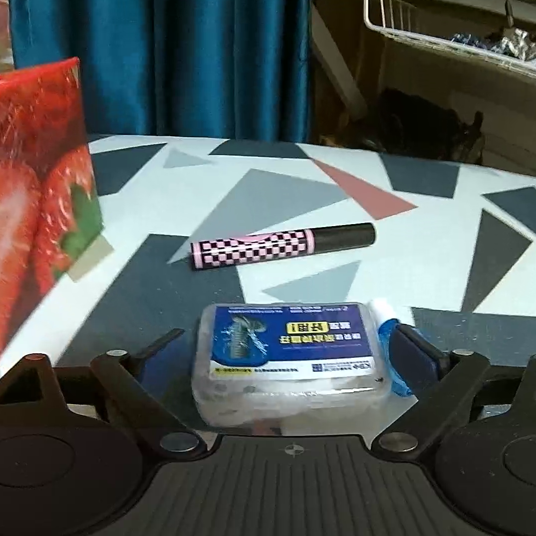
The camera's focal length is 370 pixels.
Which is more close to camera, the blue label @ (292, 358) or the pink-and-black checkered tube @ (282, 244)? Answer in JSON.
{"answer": "blue label"}

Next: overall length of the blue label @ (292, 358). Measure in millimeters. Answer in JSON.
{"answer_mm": 66}

